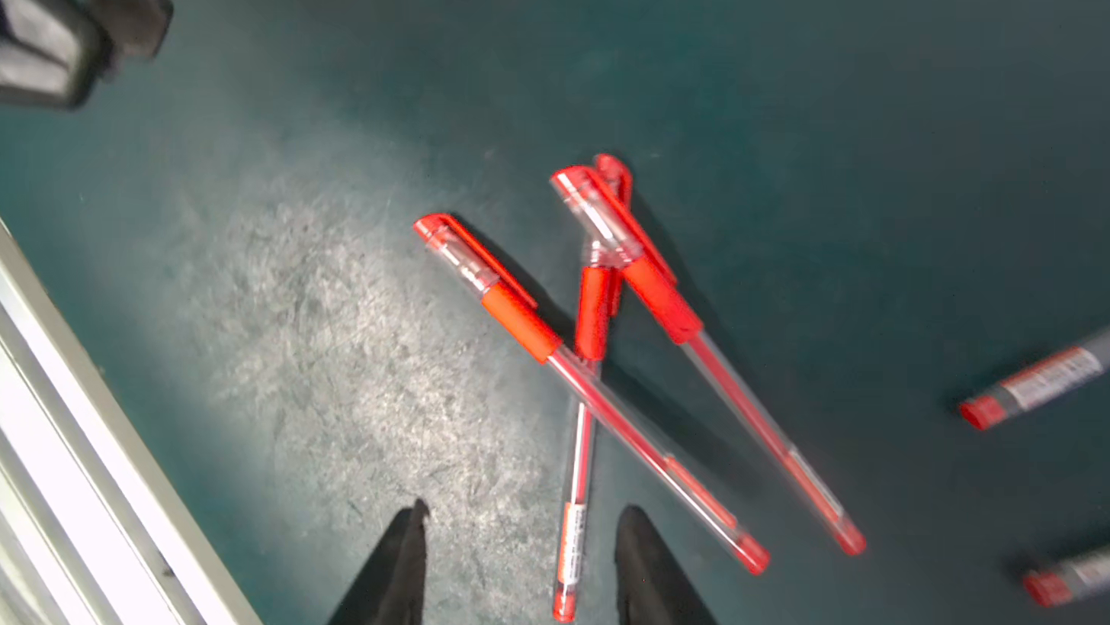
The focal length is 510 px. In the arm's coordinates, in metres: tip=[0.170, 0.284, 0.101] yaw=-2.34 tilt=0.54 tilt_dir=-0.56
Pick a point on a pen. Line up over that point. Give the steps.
Pen: pixel (454, 246)
Spot straight below the gripper: (541, 419)
Gap right in the image: about -0.032 m
Gap up in the image: about 0.057 m
Image right, in the arm's axes = (cos(yaw), sin(yaw)) = (cos(-2.34), sin(-2.34)) = (-0.696, -0.718)
Image up, in the arm's axes = (-sin(yaw), cos(yaw)) = (0.718, -0.696)
Move = gap right * image right + gap up * image up = -0.032 * (-0.696, -0.718) + 0.057 * (0.718, -0.696) = (0.063, -0.017) m
Target = tip + move = (0.170, 0.284) + (0.063, -0.017) = (0.233, 0.267) m
Distance to move = sqrt(0.063^2 + (-0.017)^2) = 0.065 m
Lined up already (within 0.02 m)? 0.065 >= 0.02, so no
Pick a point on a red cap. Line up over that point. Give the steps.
Red cap: pixel (983, 410)
Spot straight below the gripper: (541, 419)
Gap right in the image: about 0.141 m
Gap up in the image: about 0.008 m
Image right, in the arm's axes = (cos(yaw), sin(yaw)) = (cos(-2.34), sin(-2.34)) = (-0.696, -0.718)
Image up, in the arm's axes = (-sin(yaw), cos(yaw)) = (0.718, -0.696)
Move = gap right * image right + gap up * image up = 0.141 * (-0.696, -0.718) + 0.008 * (0.718, -0.696) = (-0.092, -0.107) m
Target = tip + move = (0.170, 0.284) + (-0.092, -0.107) = (0.078, 0.177) m
Distance to move = sqrt((-0.092)^2 + (-0.107)^2) = 0.141 m
Lined up already (within 0.02 m)? 0.141 >= 0.02, so no
